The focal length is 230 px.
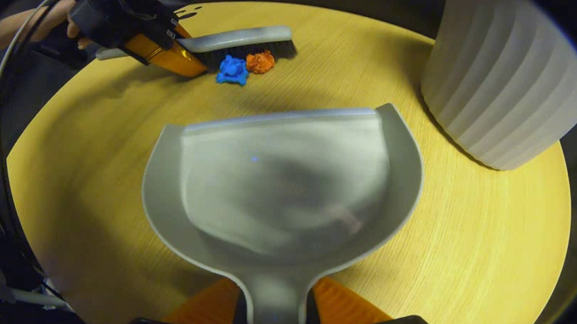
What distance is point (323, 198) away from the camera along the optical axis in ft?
0.56

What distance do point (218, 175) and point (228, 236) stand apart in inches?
2.29

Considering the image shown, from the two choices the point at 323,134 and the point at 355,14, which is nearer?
the point at 323,134

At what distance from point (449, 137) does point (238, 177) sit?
229 mm

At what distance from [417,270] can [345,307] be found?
0.10 metres

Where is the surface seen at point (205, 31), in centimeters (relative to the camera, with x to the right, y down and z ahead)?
(-15.8, -30.0, 35.9)

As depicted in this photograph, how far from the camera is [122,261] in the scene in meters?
0.16

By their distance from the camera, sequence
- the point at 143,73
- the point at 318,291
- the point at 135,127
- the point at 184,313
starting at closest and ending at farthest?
the point at 184,313
the point at 318,291
the point at 135,127
the point at 143,73

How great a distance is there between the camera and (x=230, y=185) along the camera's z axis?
0.585 ft

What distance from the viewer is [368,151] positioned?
0.18m

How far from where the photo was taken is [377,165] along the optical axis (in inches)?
6.81

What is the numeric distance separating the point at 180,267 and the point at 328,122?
190 mm

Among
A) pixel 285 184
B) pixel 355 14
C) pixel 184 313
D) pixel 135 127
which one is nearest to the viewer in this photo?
pixel 184 313

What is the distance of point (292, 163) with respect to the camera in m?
0.18

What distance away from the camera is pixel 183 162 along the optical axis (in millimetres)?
186

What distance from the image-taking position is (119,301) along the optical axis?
0.13 m

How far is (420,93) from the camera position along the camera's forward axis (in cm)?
24.4

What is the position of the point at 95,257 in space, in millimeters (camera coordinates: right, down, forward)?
(-208, 114, 155)

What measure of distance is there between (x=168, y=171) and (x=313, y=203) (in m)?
0.12

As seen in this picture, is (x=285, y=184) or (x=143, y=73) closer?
(x=285, y=184)

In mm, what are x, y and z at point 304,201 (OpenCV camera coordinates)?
(12, 34, 171)

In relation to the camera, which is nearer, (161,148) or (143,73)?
(161,148)
